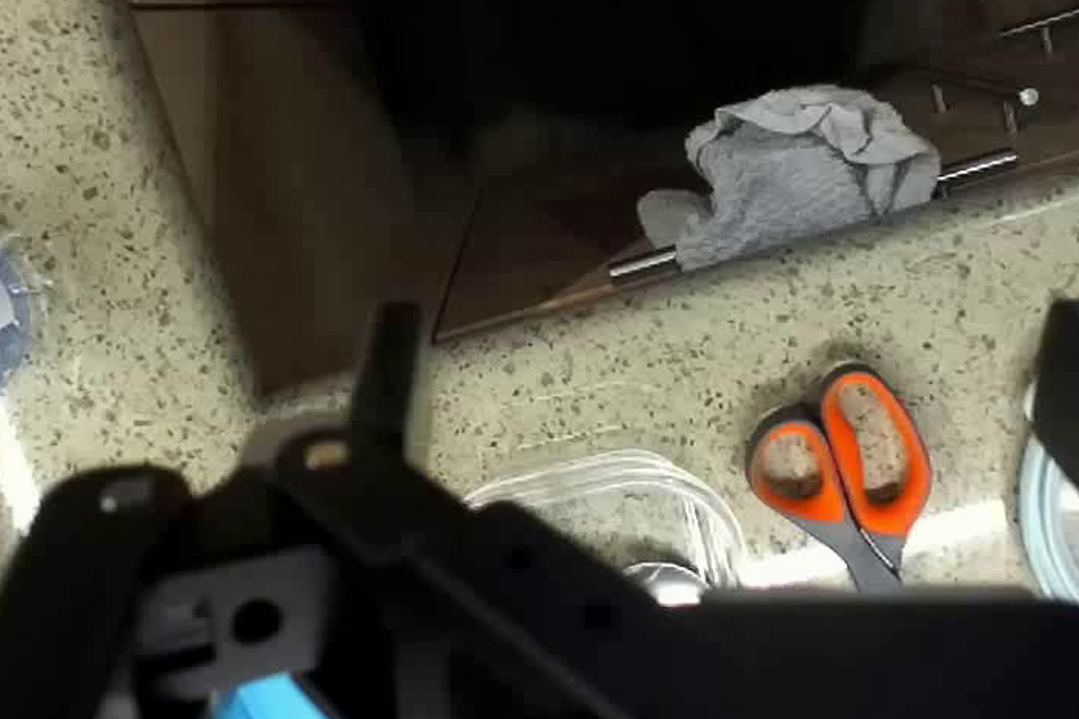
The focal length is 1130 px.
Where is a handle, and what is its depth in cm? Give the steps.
Pixel: (889, 515)
Edge pixels: (857, 366), (897, 537)
Span in the image = √((897 − 857)² + (537 − 366)²) = 176 px
Real span ≈ 7.5 cm
Depth = focal length × real span ÷ span in the image = 1130 × 7.5 ÷ 176 = 48.2 cm
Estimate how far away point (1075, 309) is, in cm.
15.1
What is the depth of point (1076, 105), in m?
0.614
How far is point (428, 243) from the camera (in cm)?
93.0
